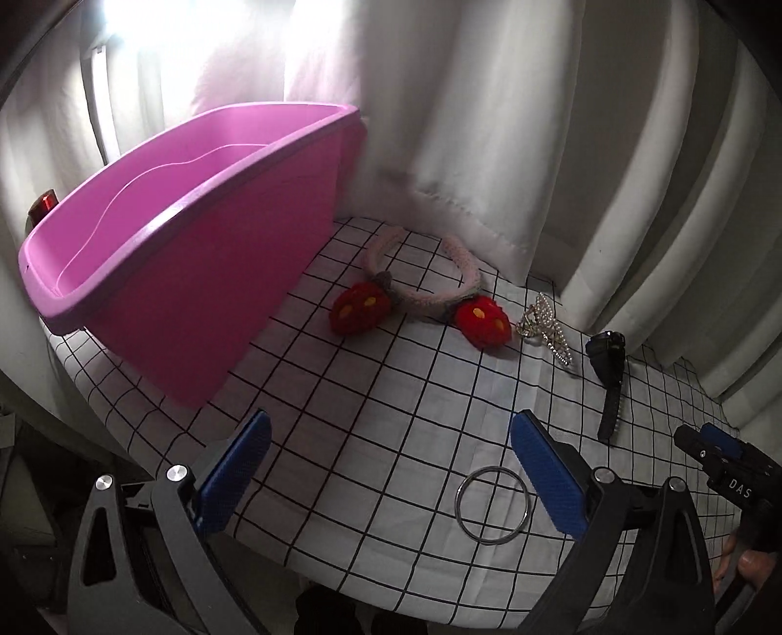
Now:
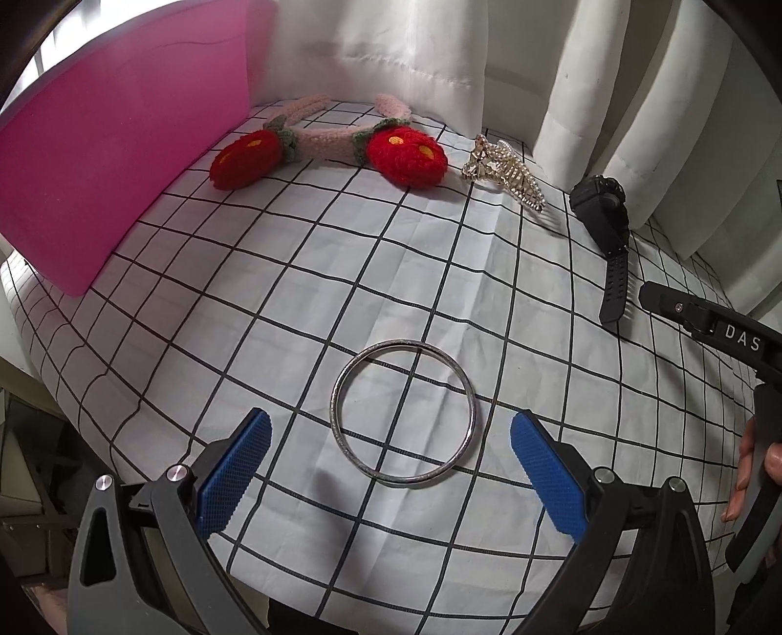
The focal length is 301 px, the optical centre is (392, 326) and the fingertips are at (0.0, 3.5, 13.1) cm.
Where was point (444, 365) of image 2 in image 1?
[512, 478]
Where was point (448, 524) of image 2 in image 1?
[515, 561]
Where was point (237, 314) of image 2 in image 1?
[384, 451]
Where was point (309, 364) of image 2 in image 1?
[440, 484]
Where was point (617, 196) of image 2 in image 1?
[619, 345]
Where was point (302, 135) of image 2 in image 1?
[407, 296]
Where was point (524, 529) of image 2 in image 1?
[551, 560]
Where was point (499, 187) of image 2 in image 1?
[540, 340]
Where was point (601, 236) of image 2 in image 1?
[604, 373]
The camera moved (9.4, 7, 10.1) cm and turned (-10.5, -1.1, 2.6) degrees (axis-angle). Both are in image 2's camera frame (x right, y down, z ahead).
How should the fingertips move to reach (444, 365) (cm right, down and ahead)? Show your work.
Same point in image 1: (512, 478)
Lens distortion: too large to triangulate
Depth by eye: about 15.7 cm
Right of the camera = (x - centre x) * depth / focal length = (444 - 392) * 15.7 / 301 = 2.7 cm
Down from the camera = (y - centre y) * depth / focal length = (365 - 326) * 15.7 / 301 = 2.0 cm
Offset = (right, down, depth) - fingertips = (2.7, 2.0, 15.7) - (0.0, 3.5, 13.1) = (2.7, -1.5, 2.6) cm
If I closed now, would that point be between the fingertips? no
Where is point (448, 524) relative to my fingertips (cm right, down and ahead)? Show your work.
Same point in image 1: (515, 561)
Lens distortion: too large to triangulate
Depth by eye: about 11.9 cm
Right of the camera: about 2.7 cm
Down from the camera: about 9.4 cm
Offset = (right, down, depth) - fingertips = (2.7, 9.4, 11.9) - (0.0, 3.5, 13.1) = (2.7, 5.9, -1.2) cm
If I closed now, would that point be between the fingertips? no
